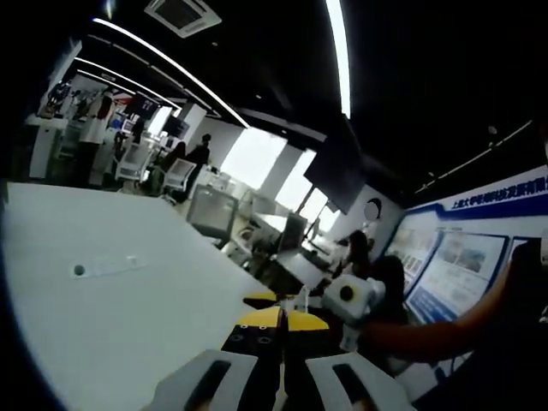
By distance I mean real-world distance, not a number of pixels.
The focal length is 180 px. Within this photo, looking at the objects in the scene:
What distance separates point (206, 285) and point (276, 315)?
1.899 feet

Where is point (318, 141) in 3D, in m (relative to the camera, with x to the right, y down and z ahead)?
(0.916, -2.108, 4.269)

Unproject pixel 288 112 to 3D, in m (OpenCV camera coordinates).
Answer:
(0.127, -2.484, 3.510)

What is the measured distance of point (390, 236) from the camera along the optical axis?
12.703ft

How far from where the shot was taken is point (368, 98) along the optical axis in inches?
74.88

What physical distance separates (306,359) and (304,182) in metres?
4.836

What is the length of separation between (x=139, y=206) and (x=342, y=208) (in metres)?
1.184

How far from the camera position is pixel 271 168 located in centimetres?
494.0

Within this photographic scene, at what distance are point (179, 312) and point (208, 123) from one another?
6834 millimetres

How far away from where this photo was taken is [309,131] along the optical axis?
3.781 metres

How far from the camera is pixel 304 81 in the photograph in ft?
7.522

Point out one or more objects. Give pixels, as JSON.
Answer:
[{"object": "thin white strip", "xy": [107, 269]}]

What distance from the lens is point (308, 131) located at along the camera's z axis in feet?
12.429

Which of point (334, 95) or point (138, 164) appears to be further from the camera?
point (334, 95)

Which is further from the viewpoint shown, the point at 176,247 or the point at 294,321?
the point at 176,247

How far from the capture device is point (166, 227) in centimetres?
75.6

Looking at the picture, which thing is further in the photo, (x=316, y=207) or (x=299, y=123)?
(x=316, y=207)

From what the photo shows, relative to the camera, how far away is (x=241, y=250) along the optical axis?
4.953ft
